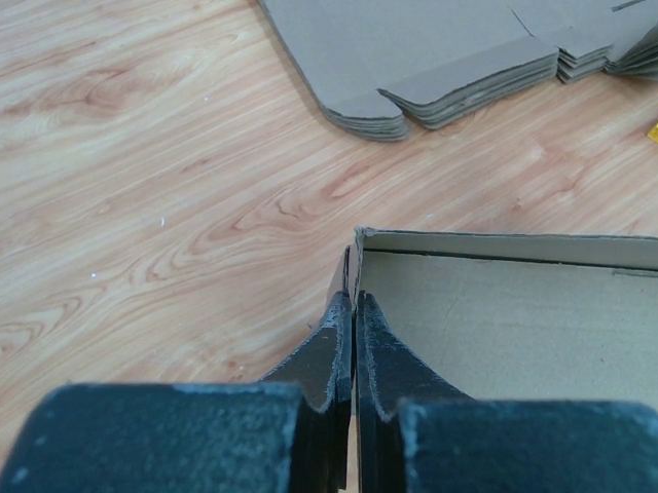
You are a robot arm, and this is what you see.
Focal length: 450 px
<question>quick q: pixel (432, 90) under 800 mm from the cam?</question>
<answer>Yep</answer>
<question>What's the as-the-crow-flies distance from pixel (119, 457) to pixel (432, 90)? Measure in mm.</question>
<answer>Roughly 400 mm.</answer>
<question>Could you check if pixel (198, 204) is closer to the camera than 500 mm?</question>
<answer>Yep</answer>
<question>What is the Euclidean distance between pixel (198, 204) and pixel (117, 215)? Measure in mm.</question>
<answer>approx 64 mm</answer>
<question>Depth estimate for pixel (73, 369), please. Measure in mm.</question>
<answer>It's 324 mm away.</answer>
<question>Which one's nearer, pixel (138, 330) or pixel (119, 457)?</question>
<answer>Pixel (119, 457) is closest.</answer>
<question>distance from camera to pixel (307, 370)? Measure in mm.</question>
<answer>Looks like 84 mm.</answer>
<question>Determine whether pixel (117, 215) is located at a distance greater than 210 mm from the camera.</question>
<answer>Yep</answer>
